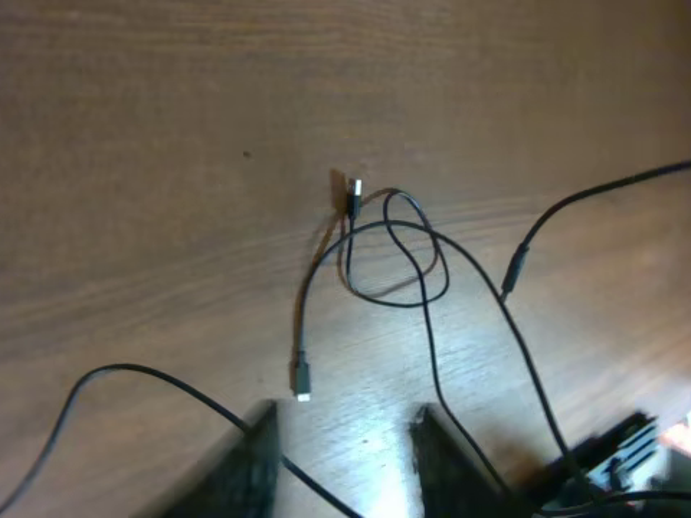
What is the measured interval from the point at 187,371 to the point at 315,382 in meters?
0.104

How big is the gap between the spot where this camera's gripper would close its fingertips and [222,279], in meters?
0.256

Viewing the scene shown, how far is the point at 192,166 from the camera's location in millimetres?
316

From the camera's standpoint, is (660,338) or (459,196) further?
(660,338)

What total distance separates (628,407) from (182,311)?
62.9cm

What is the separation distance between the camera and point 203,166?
32.0cm

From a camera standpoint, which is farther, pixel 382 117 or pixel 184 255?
pixel 382 117

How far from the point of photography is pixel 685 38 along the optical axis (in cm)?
61.0

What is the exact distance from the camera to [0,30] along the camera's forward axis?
0.258 metres

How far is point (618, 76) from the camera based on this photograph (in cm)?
54.4

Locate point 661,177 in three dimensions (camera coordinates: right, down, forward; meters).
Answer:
(0.429, -0.111, 0.618)

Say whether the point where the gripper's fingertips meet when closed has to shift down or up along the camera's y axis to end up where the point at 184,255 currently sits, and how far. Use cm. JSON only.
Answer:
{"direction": "up", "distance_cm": 3.6}

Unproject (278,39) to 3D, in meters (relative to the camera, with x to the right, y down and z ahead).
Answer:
(-0.048, -0.157, 0.336)

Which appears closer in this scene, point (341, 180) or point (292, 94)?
point (292, 94)

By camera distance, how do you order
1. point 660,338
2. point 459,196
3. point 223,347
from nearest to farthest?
point 223,347, point 459,196, point 660,338

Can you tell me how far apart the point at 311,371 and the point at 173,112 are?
0.218m

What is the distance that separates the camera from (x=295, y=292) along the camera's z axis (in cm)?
36.5

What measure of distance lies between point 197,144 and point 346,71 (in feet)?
0.431

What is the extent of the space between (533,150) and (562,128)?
5.3cm

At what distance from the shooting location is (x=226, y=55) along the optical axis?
1.047ft

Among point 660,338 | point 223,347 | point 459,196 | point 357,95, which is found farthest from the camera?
point 660,338

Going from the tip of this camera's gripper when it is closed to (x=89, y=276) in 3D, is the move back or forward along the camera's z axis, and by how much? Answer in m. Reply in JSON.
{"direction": "forward", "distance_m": 0.198}

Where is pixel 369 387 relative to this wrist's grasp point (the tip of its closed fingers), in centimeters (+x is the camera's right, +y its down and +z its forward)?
(1.9, 7.9, 31.6)

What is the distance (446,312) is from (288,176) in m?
0.205

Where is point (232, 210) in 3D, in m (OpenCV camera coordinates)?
(-0.080, -0.034, 0.333)

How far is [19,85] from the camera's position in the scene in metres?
0.265

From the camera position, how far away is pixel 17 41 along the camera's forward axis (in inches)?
10.34
